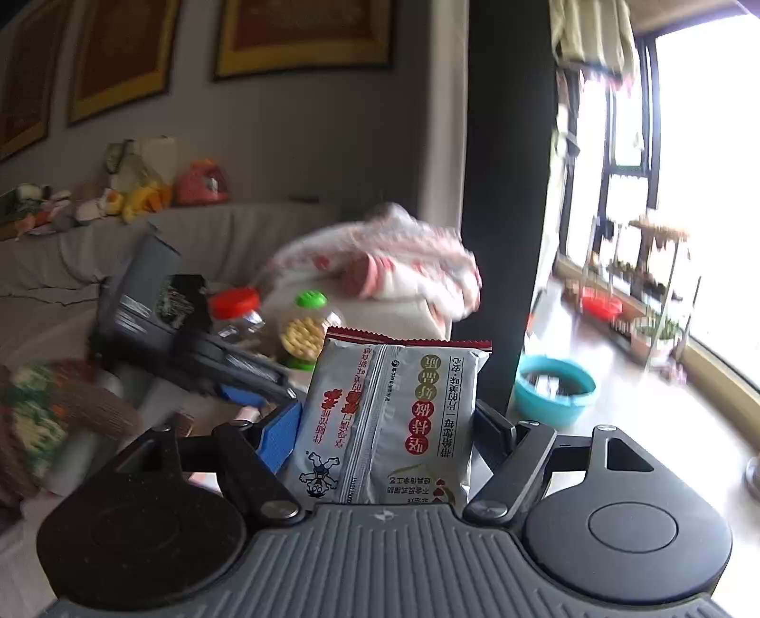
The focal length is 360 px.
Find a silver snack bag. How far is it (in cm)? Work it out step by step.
Location: (390, 418)
Endpoints: (301, 417), (472, 434)
Apparent size = √((472 - 301)² + (434 - 417)²) = 172 px
Real size ≈ 6.3 cm
Distance from the camera = focal length × real size / apparent size = 360 × 6.3 / 172 = 13.2 cm
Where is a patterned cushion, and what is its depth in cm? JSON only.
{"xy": [380, 265], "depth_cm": 47.3}
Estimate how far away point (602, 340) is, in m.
2.034
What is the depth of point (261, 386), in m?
0.227
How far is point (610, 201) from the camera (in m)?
2.519
